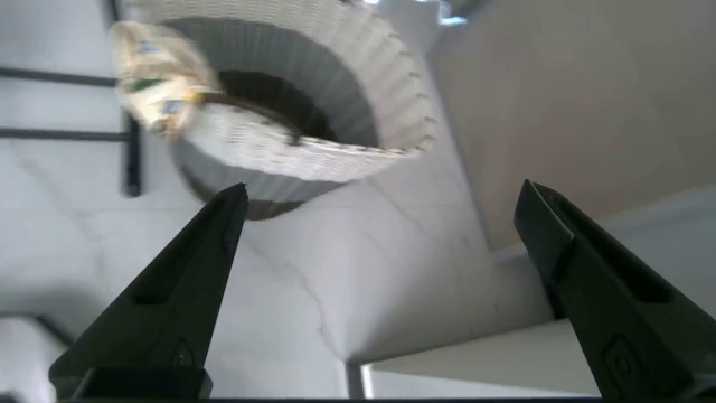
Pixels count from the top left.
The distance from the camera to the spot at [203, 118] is 48 centimetres.
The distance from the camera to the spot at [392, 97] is 68 centimetres.
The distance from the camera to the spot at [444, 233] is 111 centimetres.
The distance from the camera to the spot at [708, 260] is 83 centimetres.
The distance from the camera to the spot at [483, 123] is 118 centimetres.
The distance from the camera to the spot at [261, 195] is 72 centimetres.
